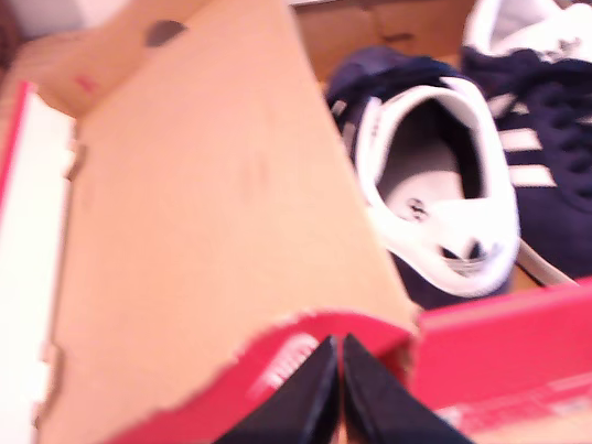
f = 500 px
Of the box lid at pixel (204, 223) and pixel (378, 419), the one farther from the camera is the box lid at pixel (204, 223).
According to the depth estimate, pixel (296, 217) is 22 cm from the camera.
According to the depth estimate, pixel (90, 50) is 42 cm from the camera.
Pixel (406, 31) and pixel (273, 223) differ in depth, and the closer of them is pixel (273, 223).
